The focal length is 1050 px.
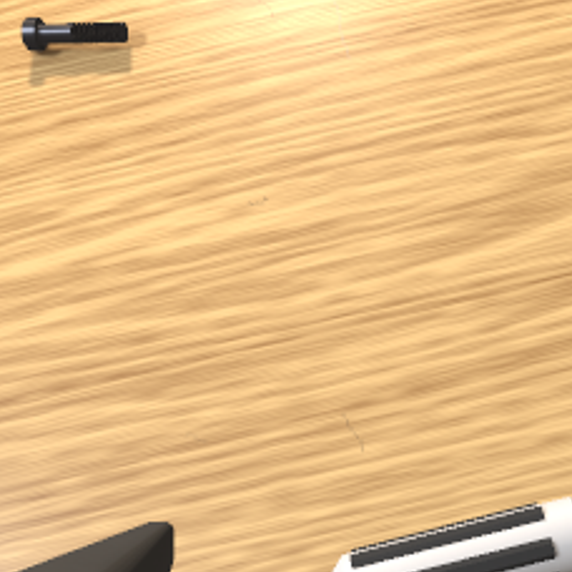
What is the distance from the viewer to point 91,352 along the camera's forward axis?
0.28m

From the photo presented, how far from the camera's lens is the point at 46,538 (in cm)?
25.8

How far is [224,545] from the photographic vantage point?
0.25m

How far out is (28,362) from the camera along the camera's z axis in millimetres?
281

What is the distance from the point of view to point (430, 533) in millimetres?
226

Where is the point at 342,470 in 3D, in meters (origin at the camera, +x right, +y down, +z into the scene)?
(0.013, 0.044, 0.250)

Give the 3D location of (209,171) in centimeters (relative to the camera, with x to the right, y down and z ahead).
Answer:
(-2.0, -3.1, 29.7)

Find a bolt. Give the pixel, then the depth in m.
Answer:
(68, 33), 0.320 m

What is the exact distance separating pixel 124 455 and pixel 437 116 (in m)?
0.12

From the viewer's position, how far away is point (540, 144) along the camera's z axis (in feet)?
0.92

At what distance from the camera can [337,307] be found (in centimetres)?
27.0

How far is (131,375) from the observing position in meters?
0.27
